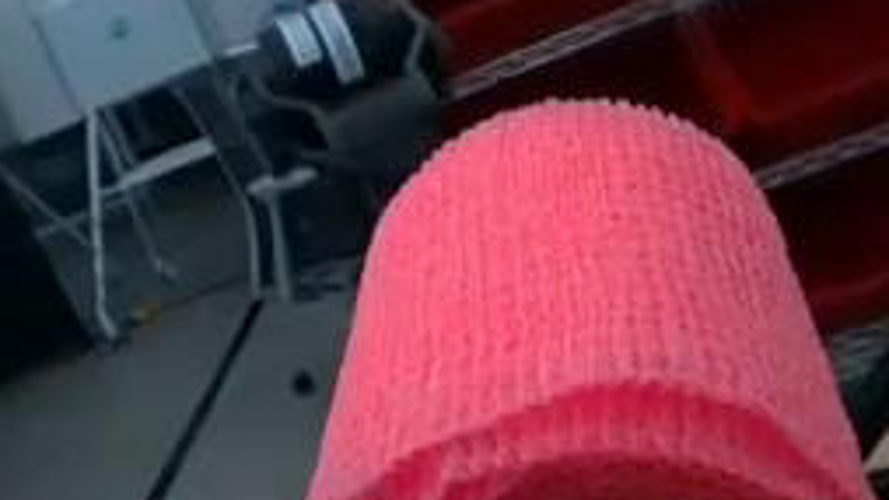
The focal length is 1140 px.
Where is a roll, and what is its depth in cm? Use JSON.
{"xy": [589, 421], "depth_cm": 9.5}
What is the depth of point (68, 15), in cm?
485.7
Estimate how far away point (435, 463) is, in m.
0.097
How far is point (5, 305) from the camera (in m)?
4.858
